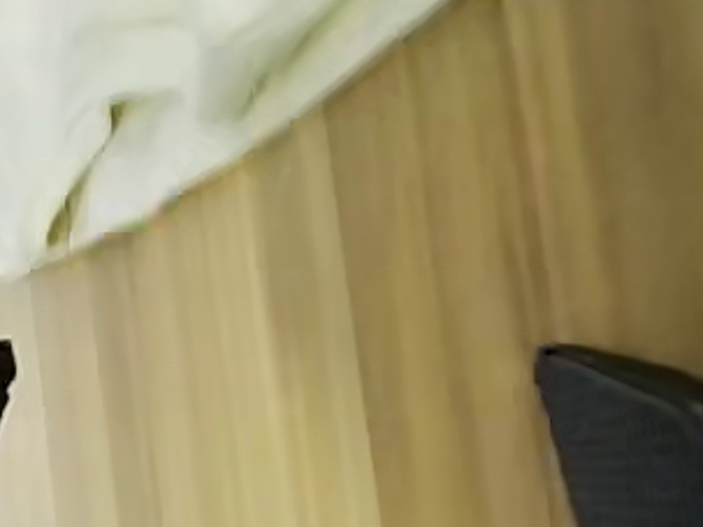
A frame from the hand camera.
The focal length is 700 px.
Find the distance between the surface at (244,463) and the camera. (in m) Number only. 0.171
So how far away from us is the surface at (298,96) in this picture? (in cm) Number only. 14.1
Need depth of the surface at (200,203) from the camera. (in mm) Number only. 178
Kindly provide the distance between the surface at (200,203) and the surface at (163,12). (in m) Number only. 0.047
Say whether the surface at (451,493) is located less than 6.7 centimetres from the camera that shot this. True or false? false
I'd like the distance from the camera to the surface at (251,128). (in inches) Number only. 6.0
